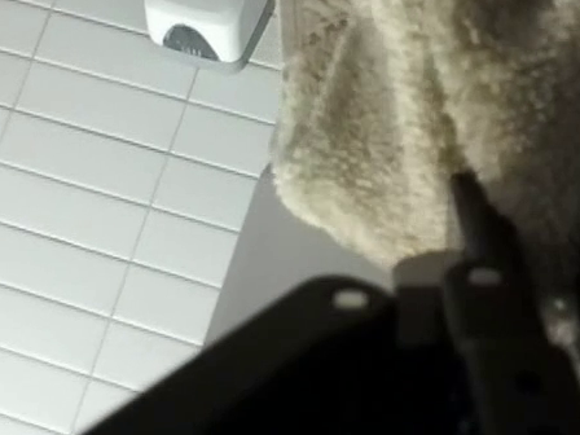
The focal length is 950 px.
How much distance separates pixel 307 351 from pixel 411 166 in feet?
0.204

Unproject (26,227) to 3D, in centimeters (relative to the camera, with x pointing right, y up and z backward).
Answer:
(-34.0, -1.1, -126.7)

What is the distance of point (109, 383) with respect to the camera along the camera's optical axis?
1.208m

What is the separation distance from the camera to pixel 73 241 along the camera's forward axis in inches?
49.24

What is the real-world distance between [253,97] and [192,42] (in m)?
0.106

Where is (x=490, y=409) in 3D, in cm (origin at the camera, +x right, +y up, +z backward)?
(2.0, -1.9, -9.3)

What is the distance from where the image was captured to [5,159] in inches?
50.84

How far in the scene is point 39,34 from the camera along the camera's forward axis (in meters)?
1.319

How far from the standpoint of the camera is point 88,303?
123.1cm

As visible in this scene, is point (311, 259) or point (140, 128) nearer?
point (311, 259)

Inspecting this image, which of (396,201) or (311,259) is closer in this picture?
(396,201)

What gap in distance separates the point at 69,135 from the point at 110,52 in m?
0.125

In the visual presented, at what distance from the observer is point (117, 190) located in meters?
1.252

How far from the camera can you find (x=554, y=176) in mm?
140

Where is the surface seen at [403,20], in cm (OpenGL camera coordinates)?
(1.9, 3.4, -15.8)

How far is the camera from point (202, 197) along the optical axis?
1223 mm

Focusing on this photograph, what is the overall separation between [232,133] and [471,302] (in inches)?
44.08

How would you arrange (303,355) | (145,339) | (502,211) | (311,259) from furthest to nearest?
1. (145,339)
2. (311,259)
3. (502,211)
4. (303,355)

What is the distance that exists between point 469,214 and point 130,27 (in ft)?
3.937

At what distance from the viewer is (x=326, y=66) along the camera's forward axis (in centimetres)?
17.7

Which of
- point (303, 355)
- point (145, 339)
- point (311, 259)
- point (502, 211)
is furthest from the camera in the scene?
point (145, 339)

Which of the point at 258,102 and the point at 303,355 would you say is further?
the point at 258,102

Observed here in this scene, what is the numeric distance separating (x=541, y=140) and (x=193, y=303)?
108.0 centimetres
